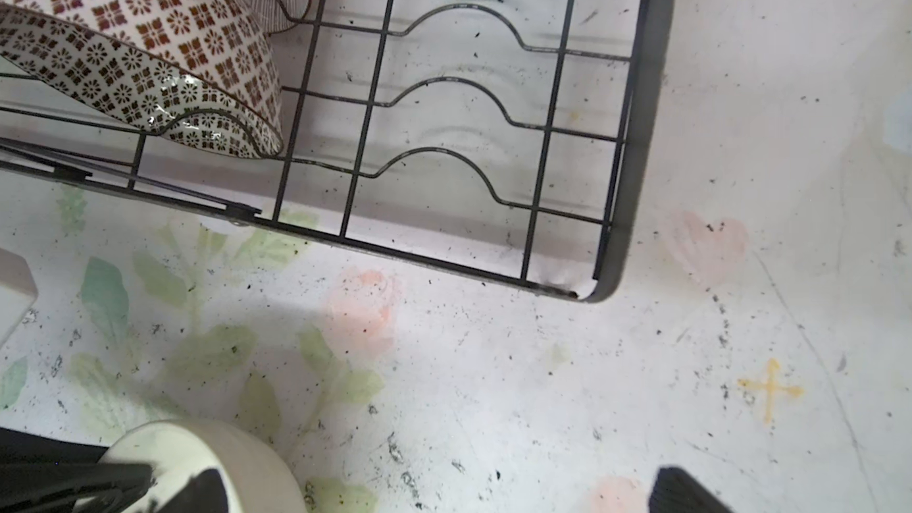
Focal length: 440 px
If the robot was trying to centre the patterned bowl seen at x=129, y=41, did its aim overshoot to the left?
no
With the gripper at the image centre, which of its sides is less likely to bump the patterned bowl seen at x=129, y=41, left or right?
right
